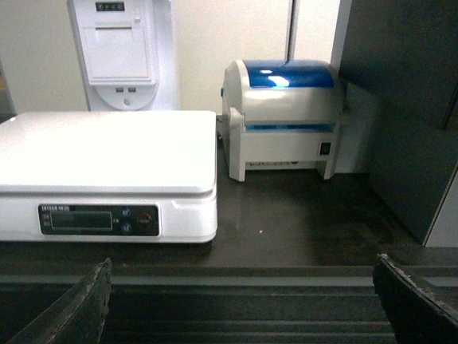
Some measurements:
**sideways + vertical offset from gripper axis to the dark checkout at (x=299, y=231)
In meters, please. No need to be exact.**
right: 0.10 meters, down: 0.18 meters

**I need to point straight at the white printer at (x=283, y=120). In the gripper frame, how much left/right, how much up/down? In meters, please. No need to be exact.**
right: 0.10 meters, down: 0.07 meters

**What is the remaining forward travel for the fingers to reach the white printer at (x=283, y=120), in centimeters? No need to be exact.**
about 40 centimeters

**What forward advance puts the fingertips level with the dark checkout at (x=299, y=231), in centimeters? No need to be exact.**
about 27 centimeters

